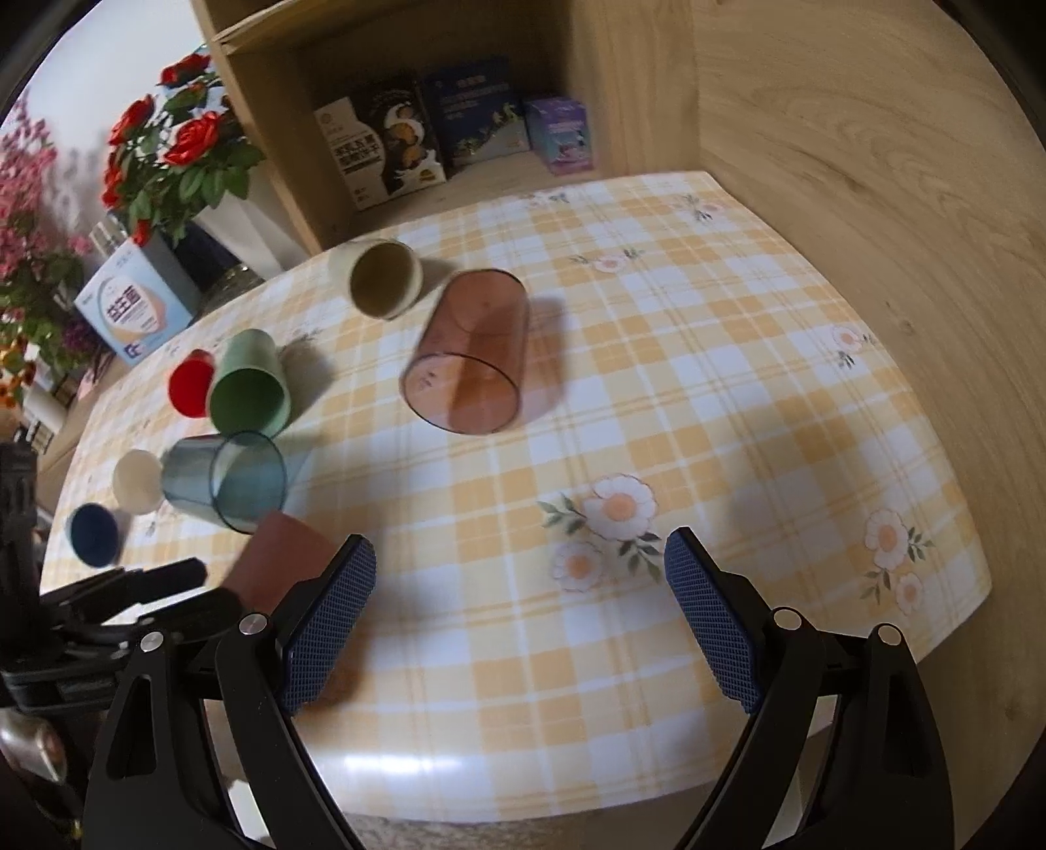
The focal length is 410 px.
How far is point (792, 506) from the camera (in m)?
0.180
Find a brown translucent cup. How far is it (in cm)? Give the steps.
Position in the image: (463, 376)
Opposite edges: (417, 345), (524, 356)
Size in pixels = √((524 − 417)² + (356 − 345)²) = 108 px
Real size ≈ 5.8 cm
Depth = focal length × real size / size in pixels = 410 × 5.8 / 108 = 22.0 cm
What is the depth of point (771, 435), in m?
0.205
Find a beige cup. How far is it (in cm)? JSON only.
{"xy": [376, 272], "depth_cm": 33.6}
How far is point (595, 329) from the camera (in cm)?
27.9
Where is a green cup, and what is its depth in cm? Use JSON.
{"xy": [248, 397], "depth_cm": 29.6}
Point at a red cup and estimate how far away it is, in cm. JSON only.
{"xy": [190, 379], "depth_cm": 31.4}
